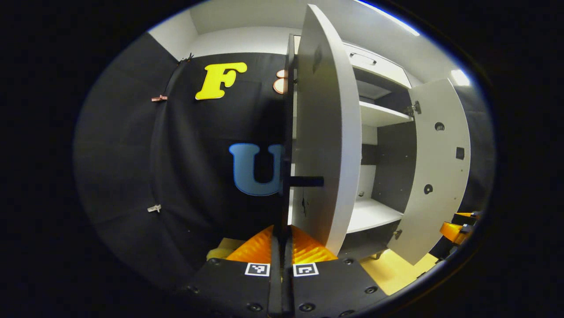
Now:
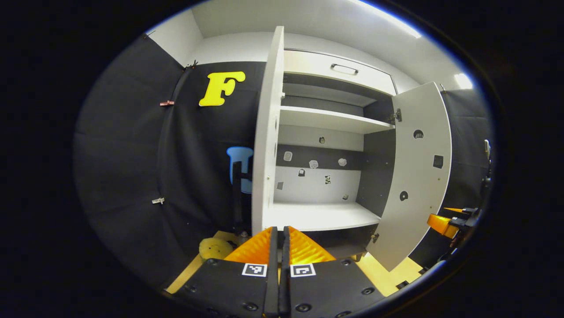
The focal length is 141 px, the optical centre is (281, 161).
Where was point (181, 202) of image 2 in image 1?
[179, 208]
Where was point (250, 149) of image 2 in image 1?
[255, 145]
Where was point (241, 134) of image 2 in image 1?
[244, 130]
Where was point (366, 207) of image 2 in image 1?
[384, 203]
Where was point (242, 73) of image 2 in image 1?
[243, 64]
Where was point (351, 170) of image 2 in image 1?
[366, 165]
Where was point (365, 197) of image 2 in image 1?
[382, 192]
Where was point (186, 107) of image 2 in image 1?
[181, 101]
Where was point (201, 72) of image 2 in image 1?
[197, 65]
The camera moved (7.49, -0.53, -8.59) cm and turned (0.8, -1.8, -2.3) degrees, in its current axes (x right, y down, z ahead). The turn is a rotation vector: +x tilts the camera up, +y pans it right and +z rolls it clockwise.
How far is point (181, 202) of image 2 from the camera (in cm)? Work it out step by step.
Same point in image 1: (179, 208)
Lens distortion: too large to triangulate
Depth ≈ 73.5 cm
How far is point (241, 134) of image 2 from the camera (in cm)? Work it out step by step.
Same point in image 1: (244, 130)
Lens distortion: small
With the camera's turn undone = (244, 130) rotated by (-0.8, 1.8, 2.3) degrees = (250, 131)
Disparity in x = 250 − 241 = 9 px, too small to triangulate
Depth ≈ 76.1 cm
